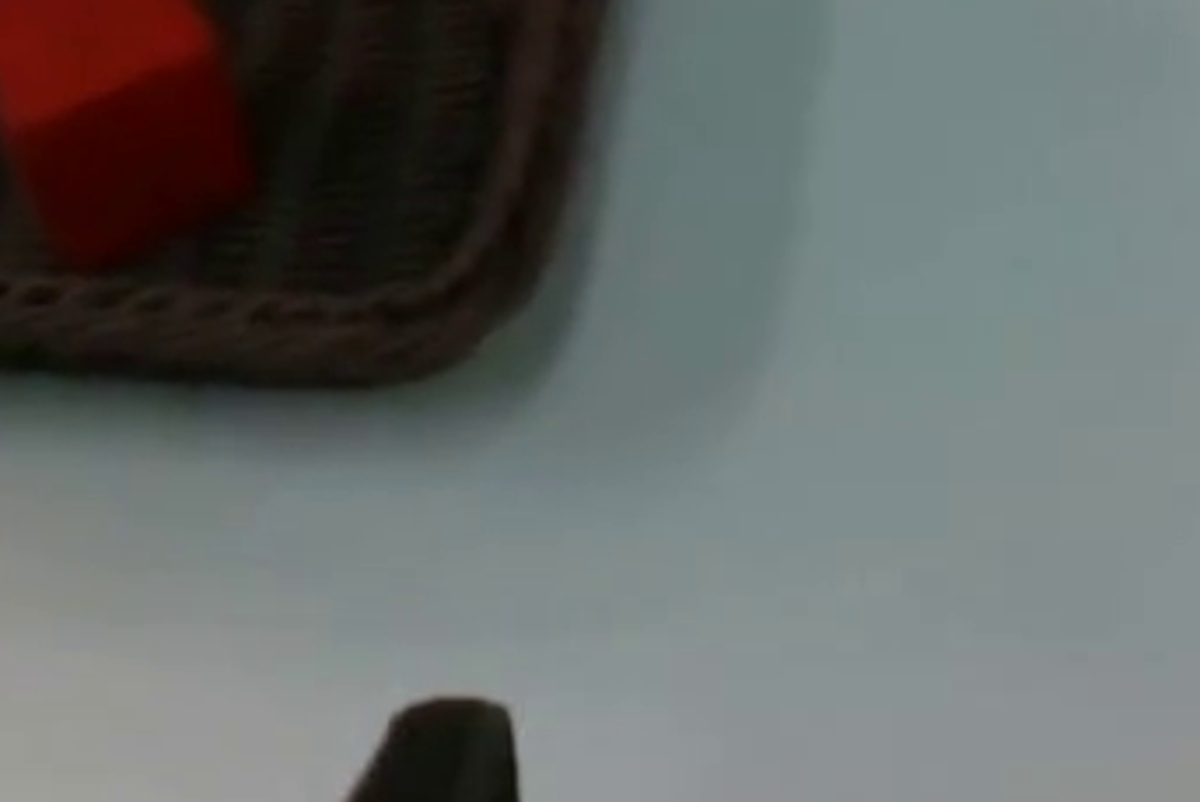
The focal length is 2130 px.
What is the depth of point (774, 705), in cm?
43.4
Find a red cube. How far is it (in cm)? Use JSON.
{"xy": [96, 61], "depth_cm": 48.2}
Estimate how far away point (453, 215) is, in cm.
51.1
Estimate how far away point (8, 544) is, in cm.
47.3
